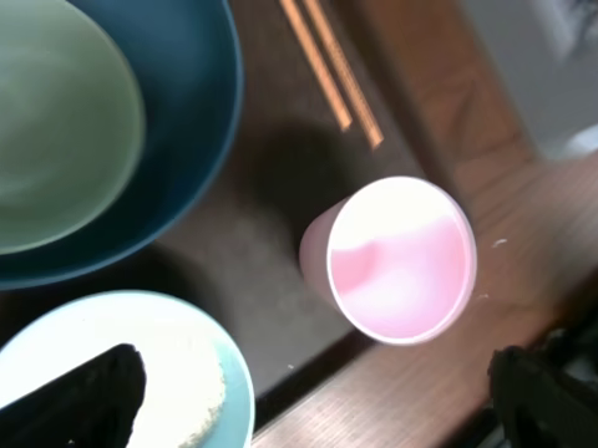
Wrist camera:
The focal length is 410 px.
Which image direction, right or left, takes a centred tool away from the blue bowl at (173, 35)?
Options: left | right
right
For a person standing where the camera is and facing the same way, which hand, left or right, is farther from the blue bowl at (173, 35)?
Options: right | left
right
